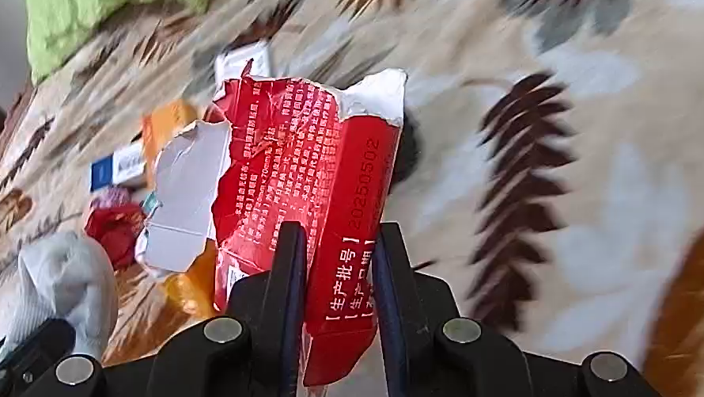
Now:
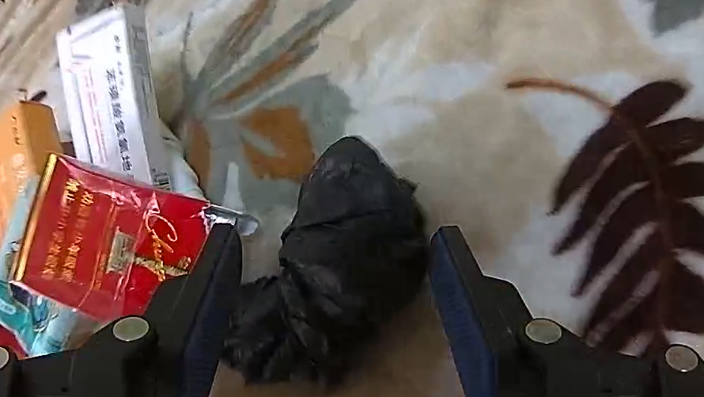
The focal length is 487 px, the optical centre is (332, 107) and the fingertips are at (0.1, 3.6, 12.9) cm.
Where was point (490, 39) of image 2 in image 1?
[456, 65]
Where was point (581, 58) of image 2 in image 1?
[501, 68]
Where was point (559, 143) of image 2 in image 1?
[484, 104]
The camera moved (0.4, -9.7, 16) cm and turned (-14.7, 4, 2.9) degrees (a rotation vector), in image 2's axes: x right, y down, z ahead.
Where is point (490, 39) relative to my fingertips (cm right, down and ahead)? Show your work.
Match in image 1: (456, 65)
Lens distortion: small
Corrected for the turn = (456, 65) rotated by (14.7, -4, -2.9) degrees = (421, -71)
Shift in y = -71 - 39 = -110 px
Pixels from centre = -71 - 107 = -178 px
Depth = (focal length * move down - pixels from centre * move ahead) / shift = (487 * (-9.7) - (-178) * 16) / (-110) = (-4723.9 - (-2848)) / (-110) = -1875.9 / (-110) = 17.1 cm
Right of the camera ~ 5.8 cm
Down from the camera ~ -2.5 cm
Offset = (right, down, depth) - fingertips = (5.8, -2.5, 17.1) - (0.1, 3.6, 12.9) = (5.7, -6.1, 4.2) cm
Would the fingertips close on that exact spot? no
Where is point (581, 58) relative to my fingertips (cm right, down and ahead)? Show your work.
Match in image 1: (501, 68)
Lens distortion: large, but it has little effect on this depth
Corrected for the turn = (501, 68) rotated by (14.7, -4, -2.9) degrees = (467, -69)
Shift in y = -69 - 58 = -127 px
Pixels from centre = -69 - 107 = -176 px
Depth = (focal length * move down - pixels from centre * move ahead) / shift = (487 * (-9.7) - (-176) * 16) / (-127) = (-4723.9 - (-2816)) / (-127) = -1907.9 / (-127) = 15.0 cm
Right of the camera ~ 8.5 cm
Down from the camera ~ -1.7 cm
Offset = (right, down, depth) - fingertips = (8.5, -1.7, 15.0) - (0.1, 3.6, 12.9) = (8.4, -5.3, 2.1) cm
Would the fingertips close on that exact spot? no
